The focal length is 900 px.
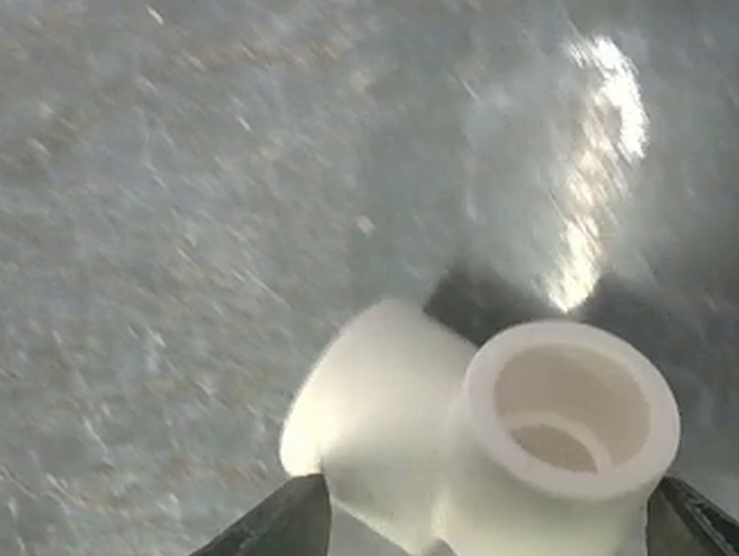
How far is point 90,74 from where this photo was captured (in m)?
0.210

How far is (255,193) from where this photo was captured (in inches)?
7.58

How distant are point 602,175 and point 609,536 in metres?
0.062

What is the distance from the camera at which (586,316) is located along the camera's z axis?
0.159 meters

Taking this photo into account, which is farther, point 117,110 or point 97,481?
point 97,481

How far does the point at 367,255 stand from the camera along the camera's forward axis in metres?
0.181

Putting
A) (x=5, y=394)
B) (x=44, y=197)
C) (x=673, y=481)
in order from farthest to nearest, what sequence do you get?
(x=5, y=394) → (x=44, y=197) → (x=673, y=481)

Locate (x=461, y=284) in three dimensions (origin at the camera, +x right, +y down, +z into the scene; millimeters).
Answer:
(18, 1, 171)

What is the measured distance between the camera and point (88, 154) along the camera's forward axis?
0.215m

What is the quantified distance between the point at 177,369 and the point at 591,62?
118 mm

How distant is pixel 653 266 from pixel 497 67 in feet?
0.145

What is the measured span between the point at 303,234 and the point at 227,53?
0.039 meters

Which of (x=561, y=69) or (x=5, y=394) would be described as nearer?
(x=561, y=69)

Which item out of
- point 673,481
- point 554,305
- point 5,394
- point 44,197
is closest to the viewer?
point 673,481

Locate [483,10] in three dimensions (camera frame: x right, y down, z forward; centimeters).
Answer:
(2.0, -4.6, 15.9)

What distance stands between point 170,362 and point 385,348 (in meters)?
0.071

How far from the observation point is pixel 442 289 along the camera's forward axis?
0.174 meters

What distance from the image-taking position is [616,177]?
0.498ft

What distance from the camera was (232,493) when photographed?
0.213 m

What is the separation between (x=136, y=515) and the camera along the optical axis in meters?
0.232

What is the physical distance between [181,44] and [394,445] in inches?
3.78

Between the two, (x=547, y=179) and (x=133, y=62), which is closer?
(x=547, y=179)

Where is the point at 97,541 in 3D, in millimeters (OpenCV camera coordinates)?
(-71, 70, 241)
